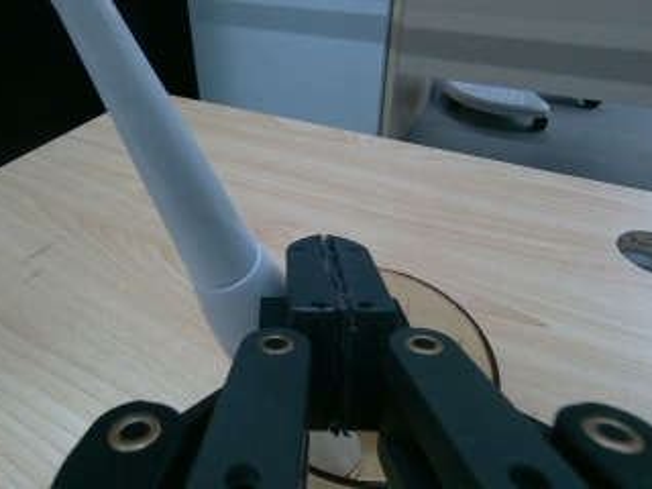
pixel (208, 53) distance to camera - 145.5 centimetres
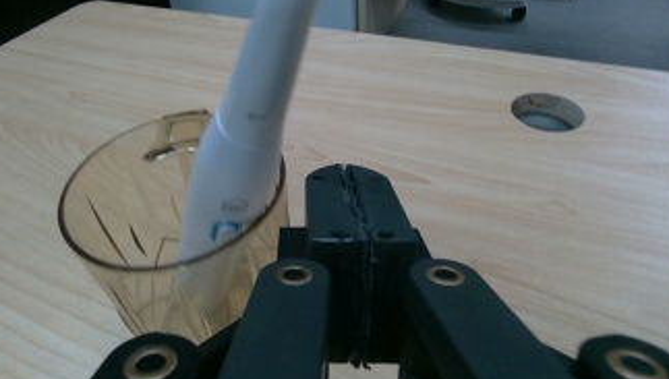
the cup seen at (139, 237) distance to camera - 18.6 centimetres
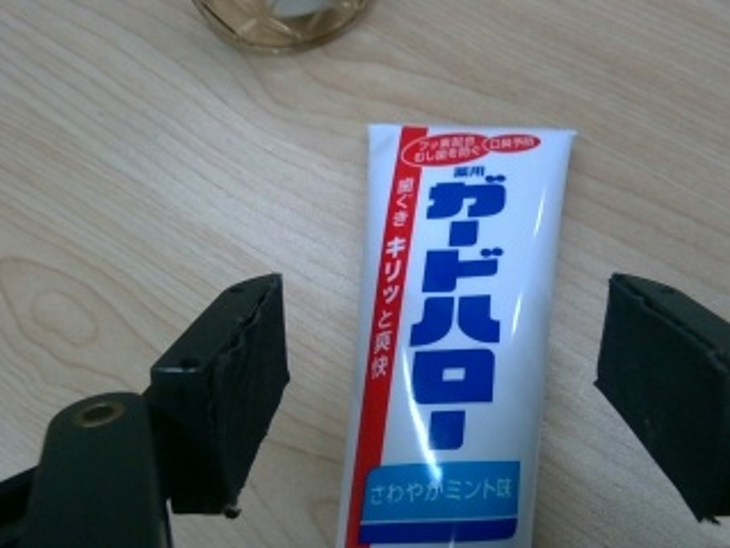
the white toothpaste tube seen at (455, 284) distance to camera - 11.4 centimetres
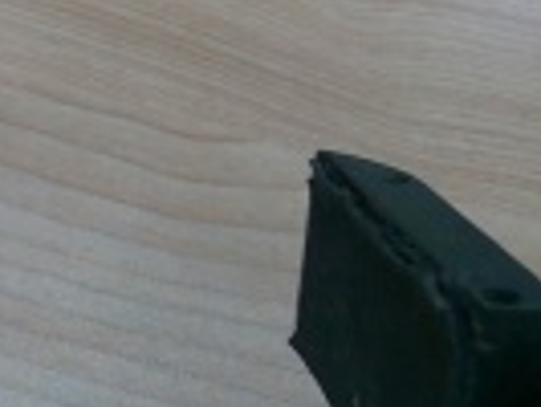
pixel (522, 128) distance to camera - 20.1 centimetres
